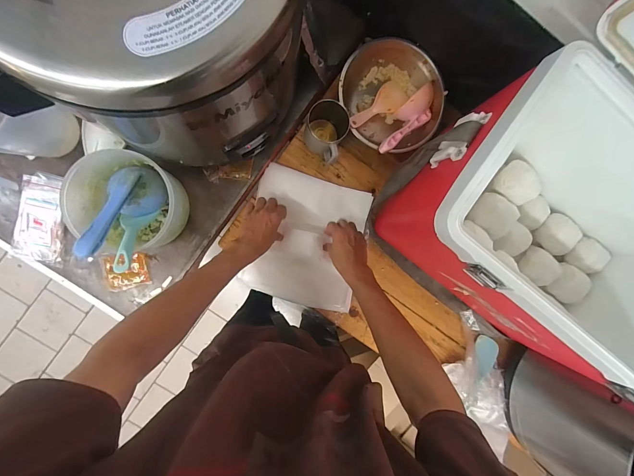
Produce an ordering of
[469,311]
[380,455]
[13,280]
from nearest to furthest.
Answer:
[380,455] < [469,311] < [13,280]

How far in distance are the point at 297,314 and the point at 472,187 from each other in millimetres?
1094

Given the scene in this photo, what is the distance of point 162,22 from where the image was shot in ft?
0.88

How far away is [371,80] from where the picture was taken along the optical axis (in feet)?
2.29

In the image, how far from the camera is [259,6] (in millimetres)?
288

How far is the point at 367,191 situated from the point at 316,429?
540 millimetres

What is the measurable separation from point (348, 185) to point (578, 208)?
520 millimetres

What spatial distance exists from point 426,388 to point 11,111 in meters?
0.57

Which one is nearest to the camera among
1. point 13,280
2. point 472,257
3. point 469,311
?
point 472,257

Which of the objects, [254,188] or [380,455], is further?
[254,188]

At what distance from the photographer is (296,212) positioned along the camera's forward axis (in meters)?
0.70

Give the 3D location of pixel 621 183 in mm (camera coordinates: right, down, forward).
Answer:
(578, -102, 577)

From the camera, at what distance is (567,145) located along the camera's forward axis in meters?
0.69

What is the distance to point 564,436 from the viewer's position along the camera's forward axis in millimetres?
601

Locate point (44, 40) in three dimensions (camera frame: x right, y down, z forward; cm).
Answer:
(-39.0, -28.1, 43.8)

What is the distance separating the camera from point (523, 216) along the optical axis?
63.6 cm

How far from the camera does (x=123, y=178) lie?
516 millimetres

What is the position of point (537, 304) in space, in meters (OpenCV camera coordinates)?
(0.286, 0.087, 0.394)

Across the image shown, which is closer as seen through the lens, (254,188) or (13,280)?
(254,188)

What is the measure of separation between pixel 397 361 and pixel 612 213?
55.4 cm

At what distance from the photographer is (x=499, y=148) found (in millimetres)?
384

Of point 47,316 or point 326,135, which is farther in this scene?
point 47,316

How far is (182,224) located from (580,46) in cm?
65.6
